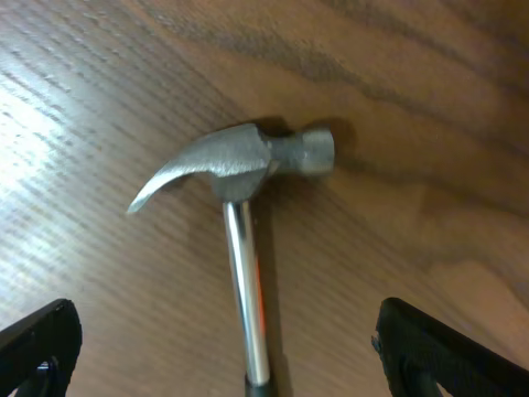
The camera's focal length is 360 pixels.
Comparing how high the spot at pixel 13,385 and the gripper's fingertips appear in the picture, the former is lower.
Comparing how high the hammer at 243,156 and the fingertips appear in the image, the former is higher.
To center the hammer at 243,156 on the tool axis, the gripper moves 0.007m right and 0.036m up.
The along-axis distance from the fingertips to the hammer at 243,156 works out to 0.035m.
